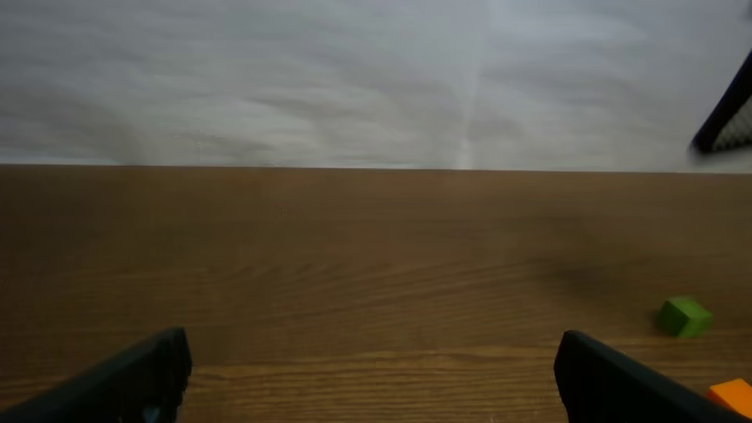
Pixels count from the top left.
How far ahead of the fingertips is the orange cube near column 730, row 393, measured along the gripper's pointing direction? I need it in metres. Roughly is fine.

About 0.15 m.

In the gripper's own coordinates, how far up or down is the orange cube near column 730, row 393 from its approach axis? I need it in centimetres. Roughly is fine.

Down by 18 cm.

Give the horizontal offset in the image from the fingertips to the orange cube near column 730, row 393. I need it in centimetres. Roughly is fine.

Right by 27 cm.

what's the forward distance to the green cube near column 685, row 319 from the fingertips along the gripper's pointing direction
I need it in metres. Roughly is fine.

About 0.22 m.

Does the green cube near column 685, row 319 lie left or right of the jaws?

Right.

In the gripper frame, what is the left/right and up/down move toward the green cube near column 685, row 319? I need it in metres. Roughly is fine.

Right by 0.28 m and down by 0.17 m.

